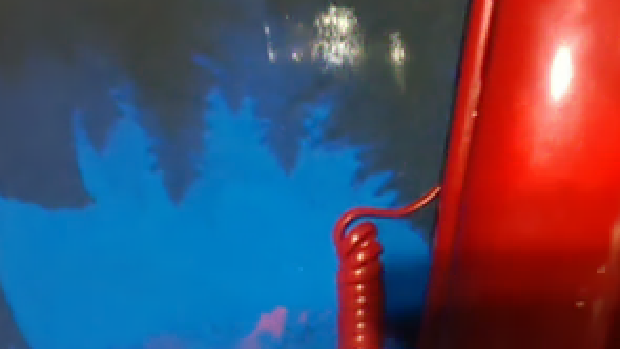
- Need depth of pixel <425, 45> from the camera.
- Roughly 32.2 centimeters
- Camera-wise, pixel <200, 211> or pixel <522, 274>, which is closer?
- Pixel <522, 274>
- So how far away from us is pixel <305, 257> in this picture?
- Roughly 33.0 centimeters
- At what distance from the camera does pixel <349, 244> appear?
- Roughly 32.4 centimeters
